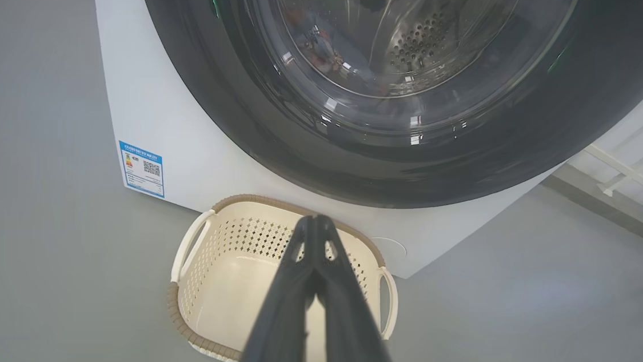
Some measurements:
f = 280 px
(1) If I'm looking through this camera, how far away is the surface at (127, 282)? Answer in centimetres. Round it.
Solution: Roughly 41 cm
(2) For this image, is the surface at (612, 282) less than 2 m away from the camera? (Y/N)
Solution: Y
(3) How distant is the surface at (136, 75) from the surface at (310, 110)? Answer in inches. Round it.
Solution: Roughly 9 in
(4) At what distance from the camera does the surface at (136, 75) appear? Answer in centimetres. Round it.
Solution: Roughly 33 cm
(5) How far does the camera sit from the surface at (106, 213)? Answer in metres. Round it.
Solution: Roughly 0.47 m
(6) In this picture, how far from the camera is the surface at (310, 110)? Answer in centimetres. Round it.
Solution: Roughly 32 cm
